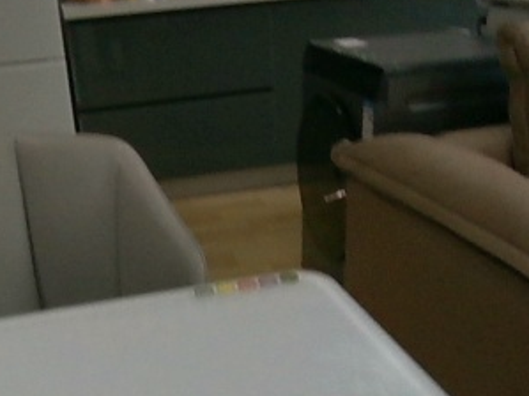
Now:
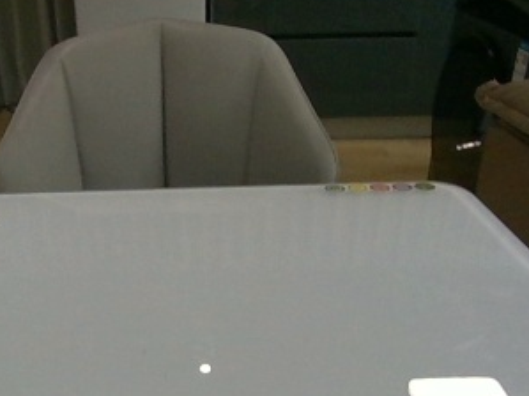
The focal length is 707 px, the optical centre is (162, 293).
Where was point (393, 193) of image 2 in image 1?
[259, 290]
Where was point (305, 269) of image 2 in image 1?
[181, 392]
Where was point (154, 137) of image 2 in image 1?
[22, 251]
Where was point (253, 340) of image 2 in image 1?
out of view
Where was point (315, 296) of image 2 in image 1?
out of view
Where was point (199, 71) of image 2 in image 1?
[58, 183]
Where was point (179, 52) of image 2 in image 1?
[36, 165]
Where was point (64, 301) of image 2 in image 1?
out of view
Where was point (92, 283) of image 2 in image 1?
out of view
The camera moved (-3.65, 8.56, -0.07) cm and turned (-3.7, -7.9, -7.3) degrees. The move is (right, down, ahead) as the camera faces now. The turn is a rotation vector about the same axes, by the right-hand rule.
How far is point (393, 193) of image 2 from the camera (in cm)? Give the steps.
Match in image 1: (259, 290)
Lens distortion: small
Without the rotation = (259, 290) rotated by (3.7, 7.9, 7.3) degrees = (363, 263)
Shift in y = 263 - 193 = 70 px
Pixels from centre = 263 - 293 = -30 px
Depth = (focal length × move down - pixels from centre × move ahead) / shift = (707 × 8.56 - (-30) × (-0.07)) / 70 = (6051.92 - 2.1) / 70 = 6049.82 / 70 = 86.4 cm
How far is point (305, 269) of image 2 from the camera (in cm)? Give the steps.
Match in image 1: (181, 392)
Lens distortion: small
Without the rotation = (181, 392) rotated by (3.7, 7.9, 7.3) degrees = (269, 355)
Shift in y = 355 - 269 = 86 px
Pixels from centre = 355 - 293 = 62 px
Depth = (focal length × move down - pixels from centre × move ahead) / shift = (707 × 8.56 - 62 × (-0.07)) / 86 = (6051.92 - (-4.34)) / 86 = 6056.26 / 86 = 70.4 cm
